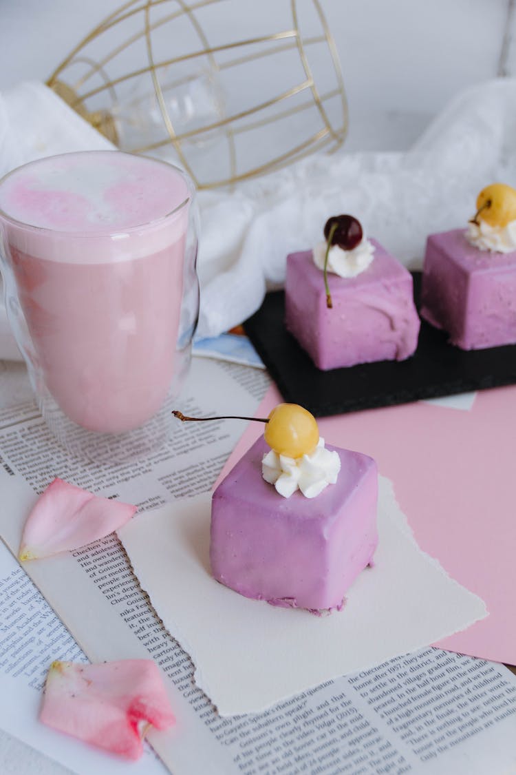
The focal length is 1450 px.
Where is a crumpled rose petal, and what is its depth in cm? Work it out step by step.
Pixel: (107, 703)
Opposite edges: (44, 696), (171, 711)
Span in pixels = sqrt((171 - 44)**2 + (711 - 696)**2) = 128 px
Actual span ~ 4.6 cm
Depth = focal length * actual span / span in pixels = 1450 * 4.6 / 128 = 52.1 cm
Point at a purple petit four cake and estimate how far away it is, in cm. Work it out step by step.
Pixel: (294, 526)
Opposite edges: (212, 572), (377, 477)
Span in pixels = sqrt((377 - 212)**2 + (572 - 477)**2) = 190 px
Actual span ~ 7.2 cm
Depth = focal length * actual span / span in pixels = 1450 * 7.2 / 190 = 54.9 cm
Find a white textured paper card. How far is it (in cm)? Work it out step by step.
Pixel: (285, 636)
Opposite edges: (153, 601), (480, 617)
Span in pixels = sqrt((480 - 153)**2 + (617 - 601)**2) = 327 px
Actual span ~ 12.7 cm
Depth = focal length * actual span / span in pixels = 1450 * 12.7 / 327 = 56.3 cm
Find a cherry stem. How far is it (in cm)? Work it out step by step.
Pixel: (207, 419)
Opposite edges: (174, 416), (267, 419)
Span in pixels = sqrt((267 - 174)**2 + (419 - 416)**2) = 93 px
Actual span ~ 3.6 cm
Depth = focal length * actual span / span in pixels = 1450 * 3.6 / 93 = 56.1 cm
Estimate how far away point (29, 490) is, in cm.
62.9
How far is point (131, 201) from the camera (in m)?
0.59
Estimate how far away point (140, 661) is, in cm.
53.8
